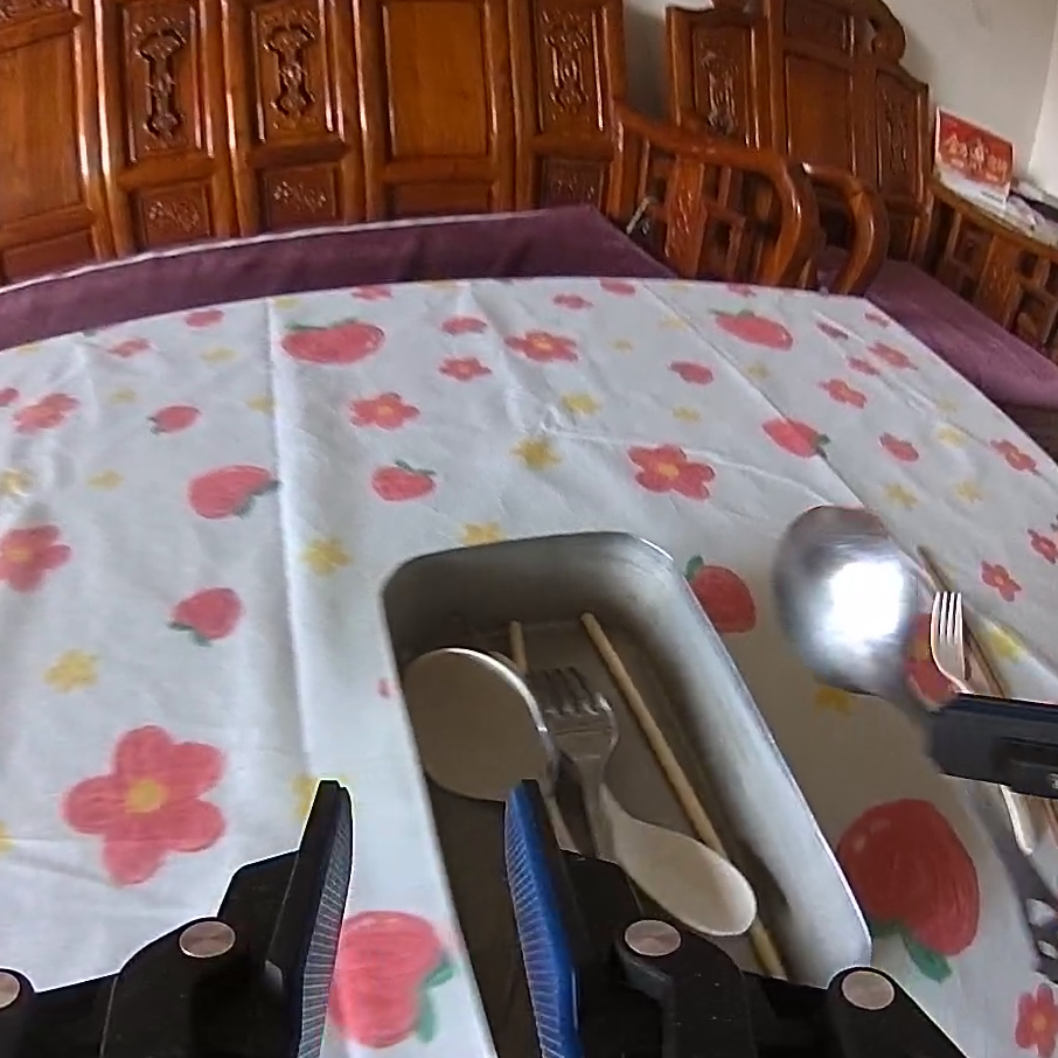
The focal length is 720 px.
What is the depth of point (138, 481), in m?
0.408
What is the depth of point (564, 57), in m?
0.970
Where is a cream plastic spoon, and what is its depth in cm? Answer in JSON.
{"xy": [690, 876], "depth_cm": 22.9}
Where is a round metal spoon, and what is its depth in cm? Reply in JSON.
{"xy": [474, 724], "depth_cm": 26.0}
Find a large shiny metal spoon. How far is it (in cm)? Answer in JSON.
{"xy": [842, 601], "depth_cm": 16.2}
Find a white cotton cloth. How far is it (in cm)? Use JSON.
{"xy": [153, 555], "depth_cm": 36.3}
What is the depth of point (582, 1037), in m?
0.069
